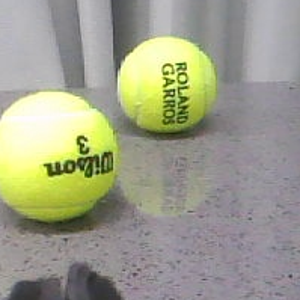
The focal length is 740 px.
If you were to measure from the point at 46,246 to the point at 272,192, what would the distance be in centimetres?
13.5

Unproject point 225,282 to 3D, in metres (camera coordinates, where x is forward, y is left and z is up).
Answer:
(0.322, -0.032, -0.057)

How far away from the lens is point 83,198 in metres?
0.361

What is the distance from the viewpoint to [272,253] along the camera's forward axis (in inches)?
13.73

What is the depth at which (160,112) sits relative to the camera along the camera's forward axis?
0.487m

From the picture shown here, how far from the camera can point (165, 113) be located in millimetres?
488

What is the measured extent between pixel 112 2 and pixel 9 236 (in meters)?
0.311

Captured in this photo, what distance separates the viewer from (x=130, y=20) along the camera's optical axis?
2.084 ft

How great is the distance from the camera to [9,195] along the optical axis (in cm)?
35.6

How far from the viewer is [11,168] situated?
0.349 metres

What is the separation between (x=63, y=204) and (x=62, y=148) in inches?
1.11

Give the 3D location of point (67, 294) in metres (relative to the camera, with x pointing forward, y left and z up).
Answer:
(0.107, 0.012, -0.021)

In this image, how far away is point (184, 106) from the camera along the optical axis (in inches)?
19.25

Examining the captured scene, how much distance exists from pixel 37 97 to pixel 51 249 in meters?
0.077
